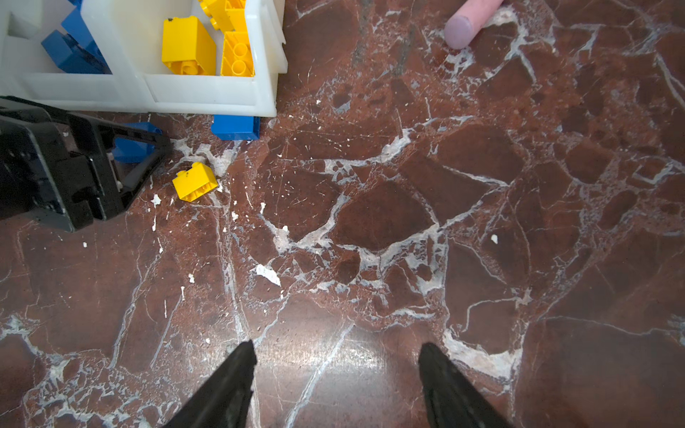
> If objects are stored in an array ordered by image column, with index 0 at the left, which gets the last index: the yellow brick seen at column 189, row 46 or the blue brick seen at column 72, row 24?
the yellow brick
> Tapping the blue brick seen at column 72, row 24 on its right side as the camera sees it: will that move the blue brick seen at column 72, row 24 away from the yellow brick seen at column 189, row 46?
yes
